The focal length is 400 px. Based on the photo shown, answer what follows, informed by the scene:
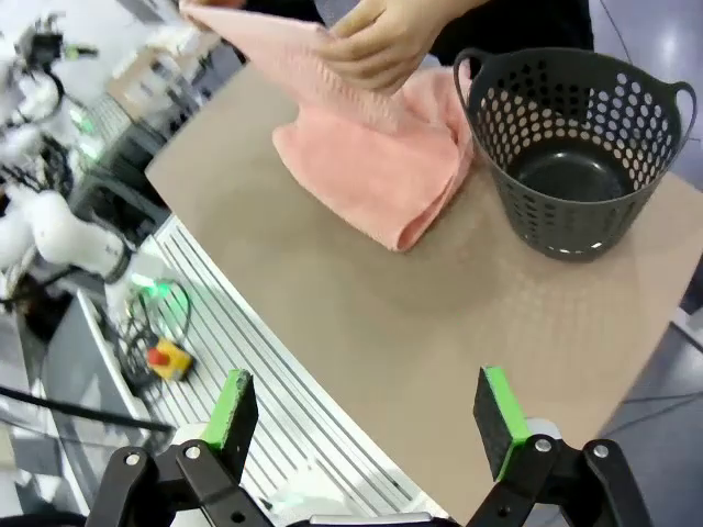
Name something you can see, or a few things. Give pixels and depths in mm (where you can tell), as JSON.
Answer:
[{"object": "towel", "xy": [374, 166], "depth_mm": 689}, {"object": "table", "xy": [441, 328], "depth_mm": 530}, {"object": "basket", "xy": [516, 209]}]

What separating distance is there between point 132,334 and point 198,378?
0.874ft

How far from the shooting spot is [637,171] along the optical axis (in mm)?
430

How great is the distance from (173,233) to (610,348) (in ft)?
3.58

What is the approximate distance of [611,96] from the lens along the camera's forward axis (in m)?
0.41

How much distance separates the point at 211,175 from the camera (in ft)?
2.88

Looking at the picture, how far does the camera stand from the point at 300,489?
0.64 meters

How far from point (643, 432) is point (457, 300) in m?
1.02

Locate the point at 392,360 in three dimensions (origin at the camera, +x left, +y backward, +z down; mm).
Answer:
(-55, -540, 125)

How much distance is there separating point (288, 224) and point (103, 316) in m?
0.76

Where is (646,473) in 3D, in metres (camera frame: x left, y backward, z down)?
(-0.947, -0.904, 0.657)

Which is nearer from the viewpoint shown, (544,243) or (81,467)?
(544,243)

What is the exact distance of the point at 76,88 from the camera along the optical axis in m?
2.54

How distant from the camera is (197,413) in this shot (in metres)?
0.80

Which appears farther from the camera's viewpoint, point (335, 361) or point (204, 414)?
point (204, 414)

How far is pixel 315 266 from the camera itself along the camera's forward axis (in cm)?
65.3

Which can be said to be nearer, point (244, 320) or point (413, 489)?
point (413, 489)

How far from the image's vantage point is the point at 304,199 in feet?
2.37
